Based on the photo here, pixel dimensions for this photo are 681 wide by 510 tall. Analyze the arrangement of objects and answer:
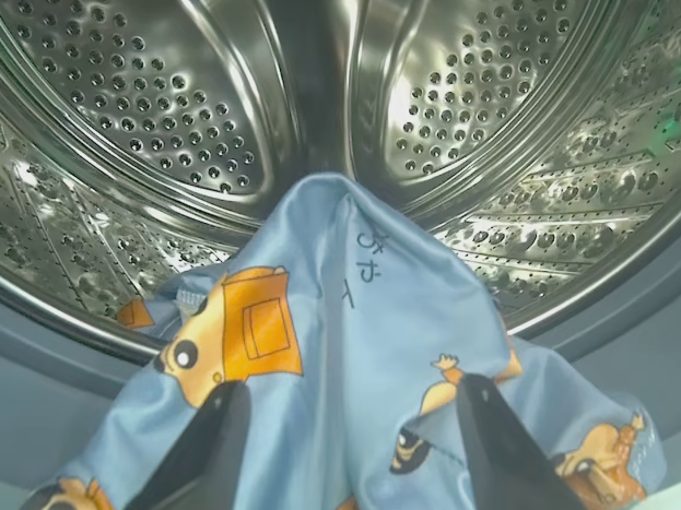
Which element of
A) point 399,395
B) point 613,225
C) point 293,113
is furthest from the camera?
point 293,113

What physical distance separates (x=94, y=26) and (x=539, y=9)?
0.343 meters

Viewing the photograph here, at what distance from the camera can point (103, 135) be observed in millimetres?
467

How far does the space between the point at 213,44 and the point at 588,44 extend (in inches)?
11.70

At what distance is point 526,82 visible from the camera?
0.460m

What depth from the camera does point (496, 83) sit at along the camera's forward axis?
461mm

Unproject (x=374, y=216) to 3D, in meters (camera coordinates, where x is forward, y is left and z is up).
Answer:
(0.181, -0.011, 0.013)

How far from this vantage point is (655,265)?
0.209m

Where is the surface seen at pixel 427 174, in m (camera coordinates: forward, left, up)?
(0.500, -0.080, 0.074)

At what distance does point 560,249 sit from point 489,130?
0.144m

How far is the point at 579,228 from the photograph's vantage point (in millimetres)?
386

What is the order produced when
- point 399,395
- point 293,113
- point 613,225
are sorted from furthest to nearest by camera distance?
point 293,113 > point 613,225 > point 399,395

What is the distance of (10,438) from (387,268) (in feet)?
0.386

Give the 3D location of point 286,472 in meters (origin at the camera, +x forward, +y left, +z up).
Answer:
(0.143, 0.015, -0.059)

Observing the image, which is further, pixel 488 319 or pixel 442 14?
pixel 442 14

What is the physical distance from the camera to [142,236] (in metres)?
0.455

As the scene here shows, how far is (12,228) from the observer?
36.1cm

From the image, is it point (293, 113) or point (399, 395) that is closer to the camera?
point (399, 395)

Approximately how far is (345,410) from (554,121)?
392mm

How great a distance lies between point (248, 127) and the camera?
0.471 meters

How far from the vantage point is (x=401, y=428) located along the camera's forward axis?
0.474 feet

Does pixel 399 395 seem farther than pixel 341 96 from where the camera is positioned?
No

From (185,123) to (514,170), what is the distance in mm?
285
